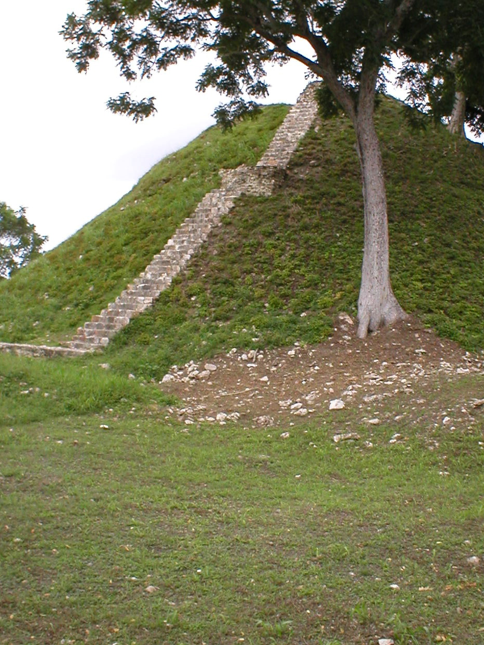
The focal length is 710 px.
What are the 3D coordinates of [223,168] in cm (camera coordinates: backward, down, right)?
(-1902, -417, -49)

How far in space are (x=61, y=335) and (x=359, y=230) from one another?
21.7 ft

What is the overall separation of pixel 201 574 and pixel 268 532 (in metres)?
0.93

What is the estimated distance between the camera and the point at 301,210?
15893 mm

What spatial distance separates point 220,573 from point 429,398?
15.7 feet

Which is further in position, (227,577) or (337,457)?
(337,457)

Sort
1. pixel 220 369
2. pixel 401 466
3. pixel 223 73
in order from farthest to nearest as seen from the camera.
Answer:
pixel 223 73
pixel 220 369
pixel 401 466

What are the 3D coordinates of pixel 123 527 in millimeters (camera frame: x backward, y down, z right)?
(-5593, 1583, -914)

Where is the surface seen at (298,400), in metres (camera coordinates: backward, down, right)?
(-9.94, 1.08, 0.79)

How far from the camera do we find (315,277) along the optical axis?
45.4 ft

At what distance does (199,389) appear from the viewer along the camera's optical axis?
1099 cm

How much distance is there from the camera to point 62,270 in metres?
17.5

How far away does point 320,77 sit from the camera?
1360cm

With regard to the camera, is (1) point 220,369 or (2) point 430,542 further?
(1) point 220,369

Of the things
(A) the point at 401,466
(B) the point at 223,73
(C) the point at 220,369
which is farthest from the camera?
(B) the point at 223,73

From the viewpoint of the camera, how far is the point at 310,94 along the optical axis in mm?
21466

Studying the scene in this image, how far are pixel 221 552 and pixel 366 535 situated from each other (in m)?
1.13

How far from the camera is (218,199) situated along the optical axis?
16779mm

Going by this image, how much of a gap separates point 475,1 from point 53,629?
13.2 meters

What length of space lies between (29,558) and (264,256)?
10428 millimetres

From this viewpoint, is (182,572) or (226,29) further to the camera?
(226,29)

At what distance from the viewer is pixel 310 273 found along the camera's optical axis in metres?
14.0

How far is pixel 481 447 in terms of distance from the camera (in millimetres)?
7436
